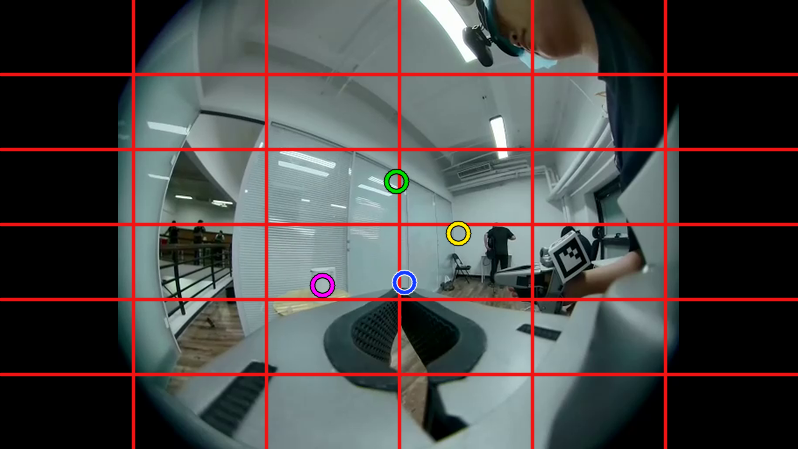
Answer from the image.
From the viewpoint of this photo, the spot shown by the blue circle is 7 ft away.
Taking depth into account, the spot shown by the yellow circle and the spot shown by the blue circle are 9 ft apart.
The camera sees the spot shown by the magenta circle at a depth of 3 ft.
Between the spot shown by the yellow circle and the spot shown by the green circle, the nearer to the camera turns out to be the spot shown by the green circle.
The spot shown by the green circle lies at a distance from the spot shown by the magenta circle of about 6 ft.
